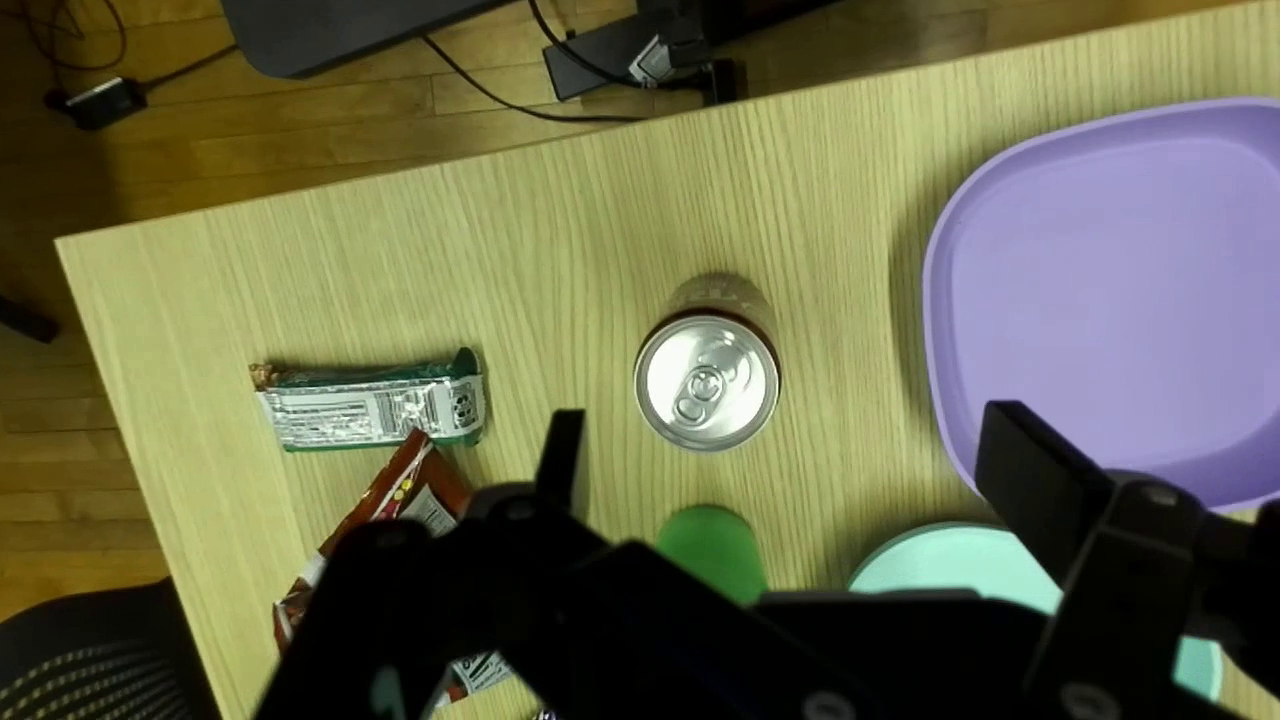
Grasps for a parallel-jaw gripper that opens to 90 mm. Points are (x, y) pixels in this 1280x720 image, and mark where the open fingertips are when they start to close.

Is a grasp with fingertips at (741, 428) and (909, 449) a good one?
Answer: No

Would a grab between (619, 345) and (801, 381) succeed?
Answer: Yes

